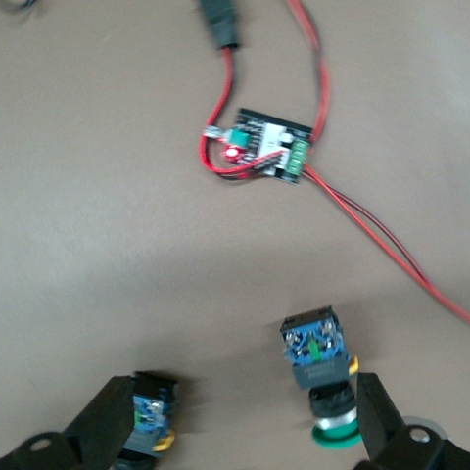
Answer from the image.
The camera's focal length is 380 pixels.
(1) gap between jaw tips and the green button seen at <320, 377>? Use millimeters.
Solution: 74 millimeters
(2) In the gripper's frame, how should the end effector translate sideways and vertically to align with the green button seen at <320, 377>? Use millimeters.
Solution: 39 millimeters right, 25 millimeters down
